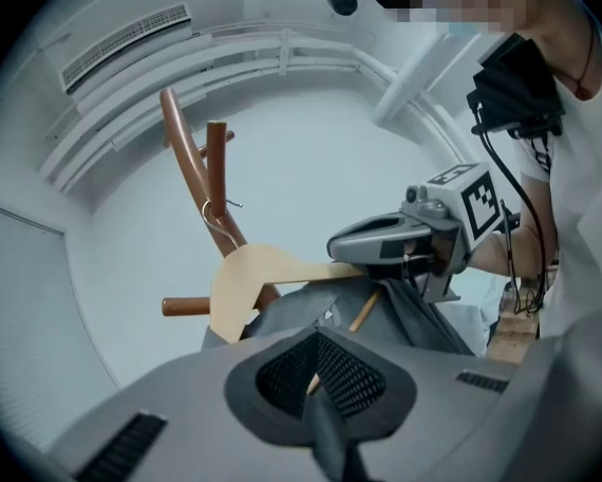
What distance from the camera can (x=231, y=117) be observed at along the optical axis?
1020 mm

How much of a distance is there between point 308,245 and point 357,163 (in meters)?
0.769

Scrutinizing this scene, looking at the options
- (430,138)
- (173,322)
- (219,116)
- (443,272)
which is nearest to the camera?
(443,272)

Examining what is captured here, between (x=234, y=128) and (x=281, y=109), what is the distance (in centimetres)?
43.3

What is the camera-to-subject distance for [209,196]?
15.6cm

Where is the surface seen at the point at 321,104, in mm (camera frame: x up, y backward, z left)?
(1293, -1243, -168)

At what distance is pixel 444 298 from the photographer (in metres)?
0.147

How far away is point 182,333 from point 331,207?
3.680 feet

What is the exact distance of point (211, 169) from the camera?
13.7cm

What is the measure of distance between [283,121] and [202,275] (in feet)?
4.021

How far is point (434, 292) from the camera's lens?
0.150 meters

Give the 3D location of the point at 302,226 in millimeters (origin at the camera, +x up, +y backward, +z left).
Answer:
(83, -922, -9)

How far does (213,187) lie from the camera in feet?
0.486

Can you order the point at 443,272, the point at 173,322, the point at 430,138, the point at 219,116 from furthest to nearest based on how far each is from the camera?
the point at 430,138
the point at 219,116
the point at 173,322
the point at 443,272

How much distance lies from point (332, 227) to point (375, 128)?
1.205m

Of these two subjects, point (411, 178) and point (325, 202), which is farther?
point (411, 178)

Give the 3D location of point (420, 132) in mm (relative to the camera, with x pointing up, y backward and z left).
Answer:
(1204, -1273, -1262)

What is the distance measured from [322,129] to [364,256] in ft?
4.487

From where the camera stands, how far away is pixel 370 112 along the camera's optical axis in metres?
1.360

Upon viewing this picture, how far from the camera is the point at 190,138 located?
178 millimetres

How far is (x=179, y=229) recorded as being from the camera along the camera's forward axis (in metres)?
0.803

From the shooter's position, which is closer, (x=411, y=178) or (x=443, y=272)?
(x=443, y=272)

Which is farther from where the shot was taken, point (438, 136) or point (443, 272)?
point (438, 136)
